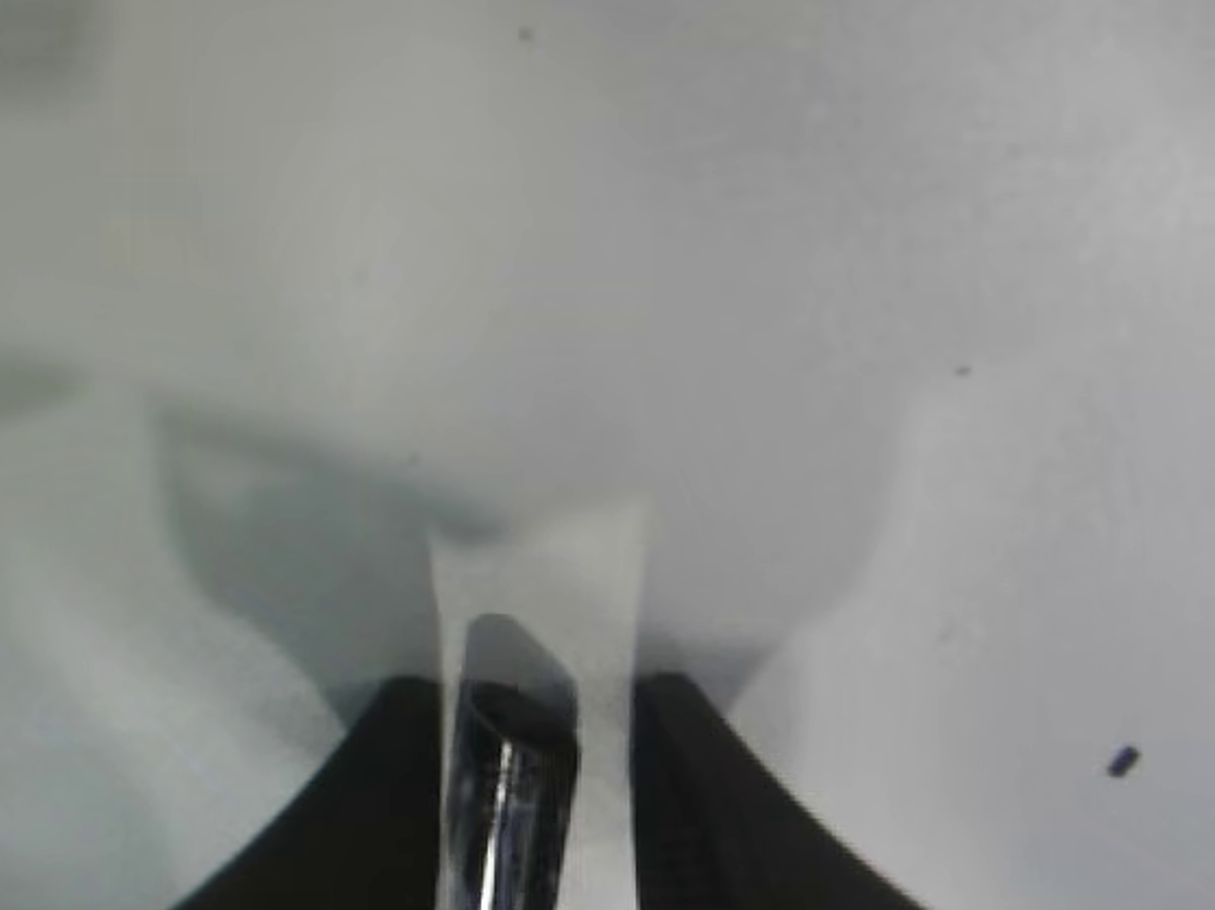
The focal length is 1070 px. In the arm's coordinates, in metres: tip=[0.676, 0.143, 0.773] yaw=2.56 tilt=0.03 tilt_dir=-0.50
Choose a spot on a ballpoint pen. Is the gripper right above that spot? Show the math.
Ballpoint pen: pixel (495, 861)
Where the gripper would land: (540, 755)
Offset right in the picture ≈ -0.004 m
Offset up in the picture ≈ -0.004 m
Picture right, in the arm's axes = (cos(yaw), sin(yaw)) = (cos(2.56), sin(2.56)) = (-0.836, 0.549)
Picture up, in the arm's axes = (-sin(yaw), cos(yaw)) = (-0.549, -0.836)
Move = offset right × picture right + offset up × picture up = -0.004 × (-0.836, 0.549) + (-0.004) × (-0.549, -0.836) = (0.006, 0.001) m
Target = tip + move = (0.676, 0.143) + (0.006, 0.001) = (0.682, 0.144) m
Distance to move = √(0.006² + 0.001²) = 0.006 m
Lined up (within 0.02 m)? 0.006 < 0.02, so yes
